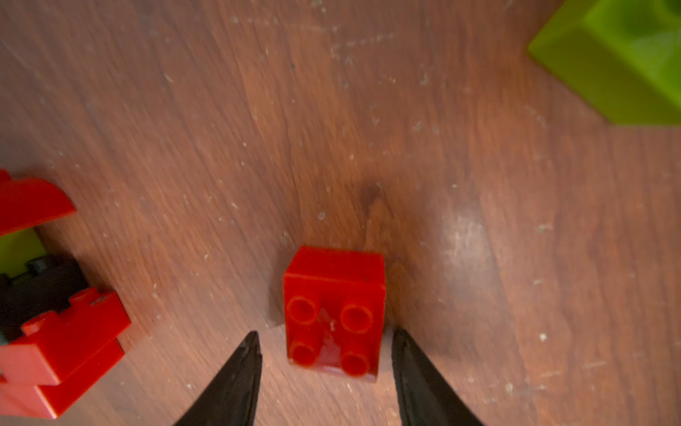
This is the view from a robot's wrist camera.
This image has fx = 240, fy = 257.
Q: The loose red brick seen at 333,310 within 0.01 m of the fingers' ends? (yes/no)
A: No.
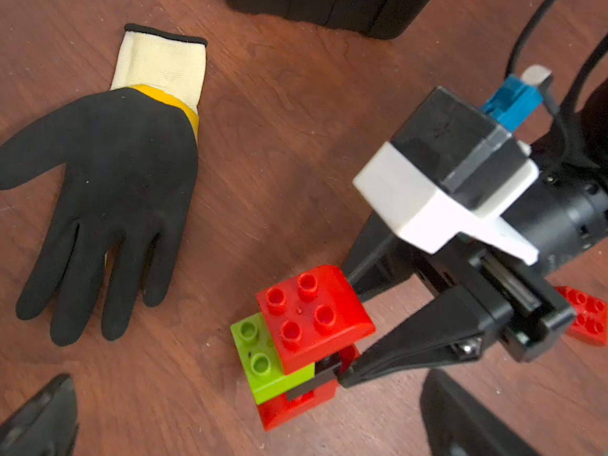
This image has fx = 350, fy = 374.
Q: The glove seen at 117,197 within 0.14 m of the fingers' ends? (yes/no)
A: No.
